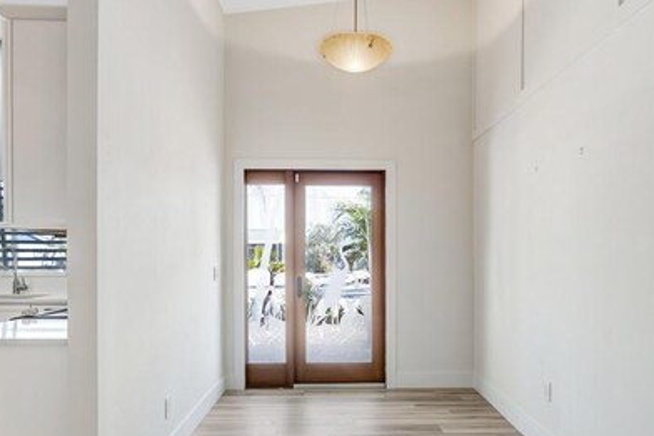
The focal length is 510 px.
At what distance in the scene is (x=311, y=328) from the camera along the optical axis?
504 centimetres

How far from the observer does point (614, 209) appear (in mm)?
2478

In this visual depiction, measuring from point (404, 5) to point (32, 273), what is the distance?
14.7 feet

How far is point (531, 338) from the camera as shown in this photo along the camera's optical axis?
3.49 metres

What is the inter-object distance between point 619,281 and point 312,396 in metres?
3.02

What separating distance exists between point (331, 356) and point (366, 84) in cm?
271

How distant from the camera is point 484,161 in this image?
4.62 m

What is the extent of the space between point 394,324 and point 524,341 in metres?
1.51

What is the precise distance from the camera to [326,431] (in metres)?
3.68

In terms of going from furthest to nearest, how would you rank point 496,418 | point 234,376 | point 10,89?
point 234,376
point 496,418
point 10,89

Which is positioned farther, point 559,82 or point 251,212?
point 251,212

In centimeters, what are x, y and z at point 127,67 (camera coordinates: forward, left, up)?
(273, 102, 76)

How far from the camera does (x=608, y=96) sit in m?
2.57

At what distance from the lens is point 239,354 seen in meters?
4.96

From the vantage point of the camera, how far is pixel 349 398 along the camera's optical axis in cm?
456

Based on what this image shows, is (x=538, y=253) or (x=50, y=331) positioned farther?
(x=538, y=253)

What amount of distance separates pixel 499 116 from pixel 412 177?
3.61 feet

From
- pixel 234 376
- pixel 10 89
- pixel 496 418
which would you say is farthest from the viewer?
pixel 234 376

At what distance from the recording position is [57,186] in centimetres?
244

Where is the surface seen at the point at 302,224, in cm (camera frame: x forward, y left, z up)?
(507, 23, -8)

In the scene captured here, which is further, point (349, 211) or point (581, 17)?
point (349, 211)

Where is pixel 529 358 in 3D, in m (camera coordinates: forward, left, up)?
(3.51, -1.45, -1.00)

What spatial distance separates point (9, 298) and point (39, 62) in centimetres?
295
